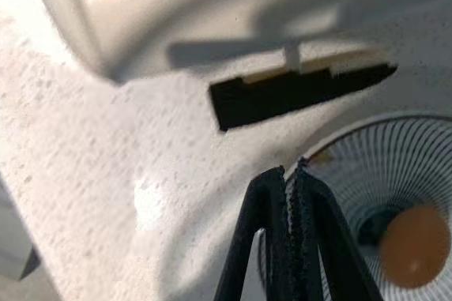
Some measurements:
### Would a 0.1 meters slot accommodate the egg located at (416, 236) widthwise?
Yes

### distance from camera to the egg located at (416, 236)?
319 millimeters

